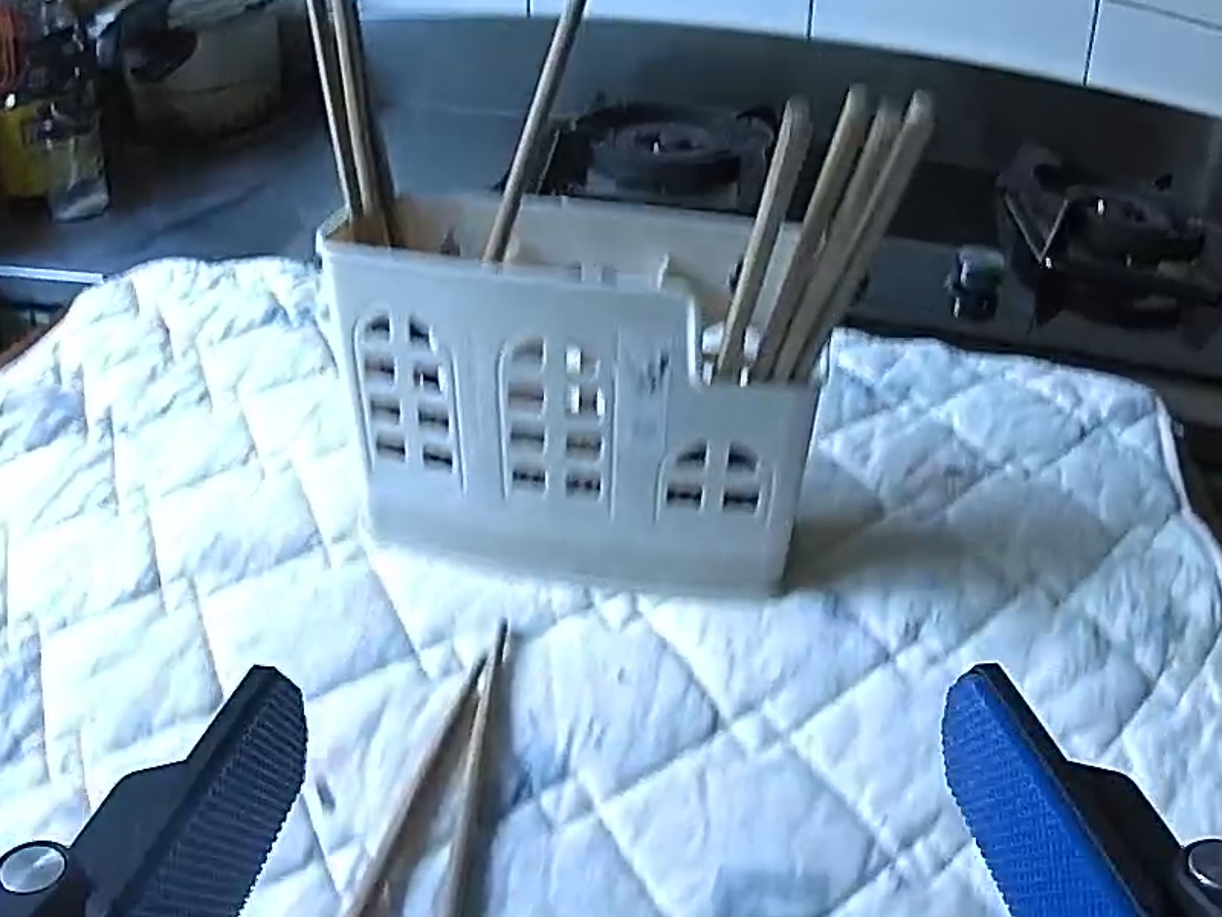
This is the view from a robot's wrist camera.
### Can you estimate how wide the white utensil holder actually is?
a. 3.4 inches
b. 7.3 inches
b. 7.3 inches

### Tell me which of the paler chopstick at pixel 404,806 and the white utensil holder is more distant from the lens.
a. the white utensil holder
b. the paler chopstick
a. the white utensil holder

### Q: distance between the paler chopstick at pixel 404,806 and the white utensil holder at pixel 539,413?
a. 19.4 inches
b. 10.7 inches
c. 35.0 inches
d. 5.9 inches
d. 5.9 inches

